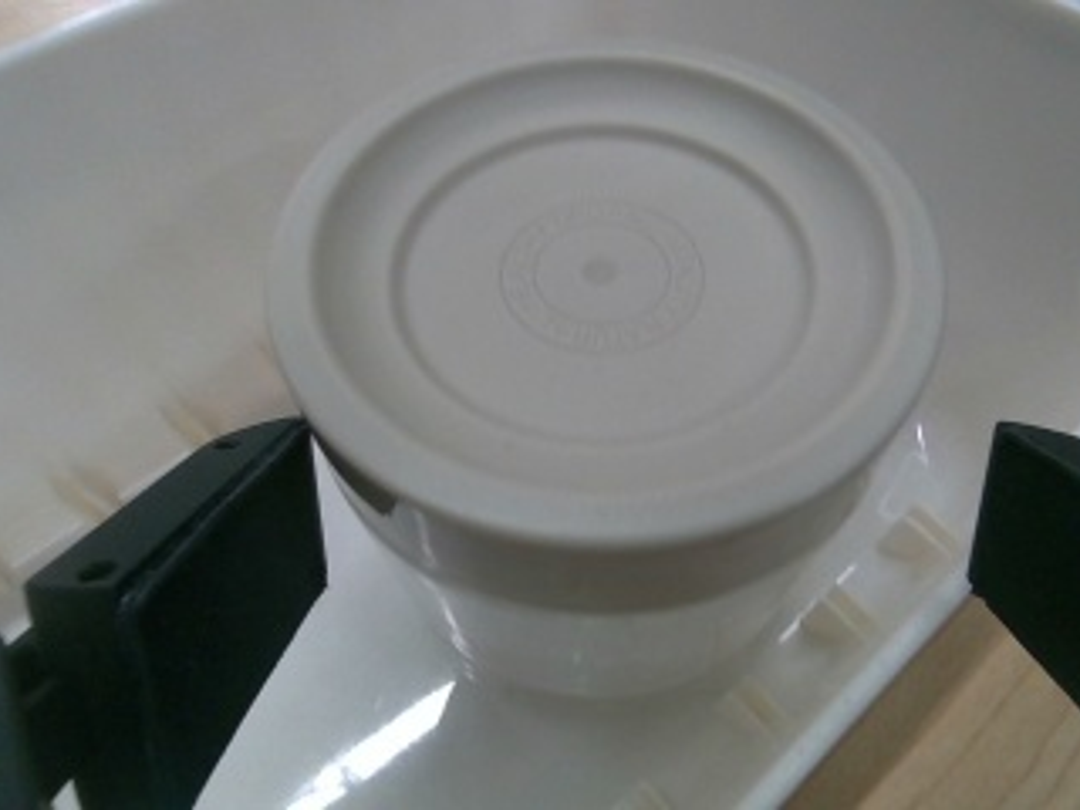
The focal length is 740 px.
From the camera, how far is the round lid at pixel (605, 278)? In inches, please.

Roughly 3.5 in.

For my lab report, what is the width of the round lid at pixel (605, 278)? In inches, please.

Roughly 2.9 in.

